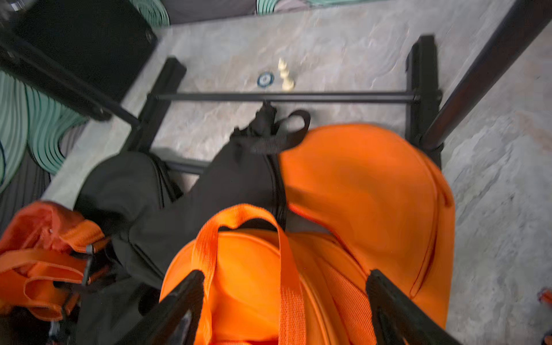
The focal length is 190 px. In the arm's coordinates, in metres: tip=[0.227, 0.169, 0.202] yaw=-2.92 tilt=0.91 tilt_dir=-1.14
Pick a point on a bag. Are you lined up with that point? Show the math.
Bag: at (284, 284)
Going straight down, the gripper lands at: (311, 271)
Error right in the image ~ -0.019 m
Error up in the image ~ -0.009 m
Image right, in the arm's axes = (cos(yaw), sin(yaw)) = (cos(-2.92), sin(-2.92)) = (-0.976, -0.220)
Image up, in the arm's axes = (-sin(yaw), cos(yaw)) = (0.220, -0.976)
Move = error right * image right + error up * image up = -0.019 * (-0.976, -0.220) + (-0.009) * (0.220, -0.976) = (0.017, 0.013) m
Target = tip + move = (0.227, 0.169) + (0.017, 0.013) = (0.244, 0.182) m
Distance to move = sqrt(0.017**2 + 0.013**2) = 0.021 m
Lined up (within 0.02 m)? 0.021 >= 0.02, so no
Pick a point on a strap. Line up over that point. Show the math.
Strap: at (234, 216)
Going straight down, the gripper lands at: (311, 271)
Error right in the image ~ -0.082 m
Error up in the image ~ 0.052 m
Image right, in the arm's axes = (cos(yaw), sin(yaw)) = (cos(-2.92), sin(-2.92)) = (-0.976, -0.220)
Image up, in the arm's axes = (-sin(yaw), cos(yaw)) = (0.220, -0.976)
Move = error right * image right + error up * image up = -0.082 * (-0.976, -0.220) + 0.052 * (0.220, -0.976) = (0.091, -0.033) m
Target = tip + move = (0.227, 0.169) + (0.091, -0.033) = (0.318, 0.136) m
Distance to move = sqrt(0.091**2 + (-0.033)**2) = 0.097 m
Lined up to begin with (within 0.02 m)? 0.097 >= 0.02, so no
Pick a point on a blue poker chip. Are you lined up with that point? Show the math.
Blue poker chip: at (265, 79)
Going straight down, the gripper lands at: (311, 271)
Error right in the image ~ -0.095 m
Error up in the image ~ 0.362 m
Image right, in the arm's axes = (cos(yaw), sin(yaw)) = (cos(-2.92), sin(-2.92)) = (-0.976, -0.220)
Image up, in the arm's axes = (-sin(yaw), cos(yaw)) = (0.220, -0.976)
Move = error right * image right + error up * image up = -0.095 * (-0.976, -0.220) + 0.362 * (0.220, -0.976) = (0.172, -0.332) m
Target = tip + move = (0.227, 0.169) + (0.172, -0.332) = (0.399, -0.163) m
Distance to move = sqrt(0.172**2 + (-0.332)**2) = 0.374 m
Lined up (within 0.02 m)? 0.374 >= 0.02, so no
